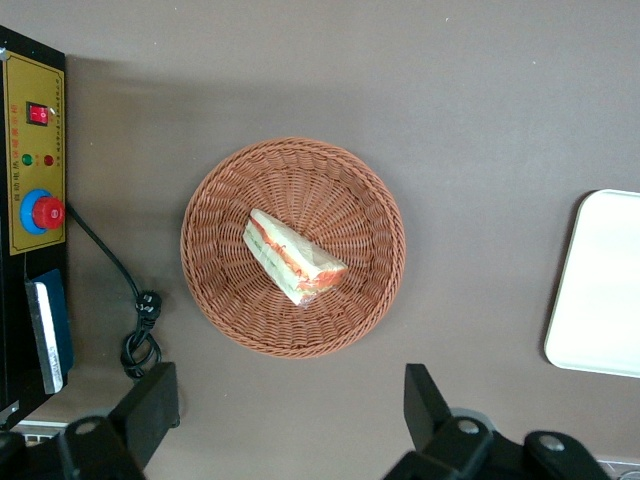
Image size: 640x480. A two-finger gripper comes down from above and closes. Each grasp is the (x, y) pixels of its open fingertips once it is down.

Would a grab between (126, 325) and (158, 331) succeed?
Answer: Yes

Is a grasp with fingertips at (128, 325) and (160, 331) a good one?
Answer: Yes

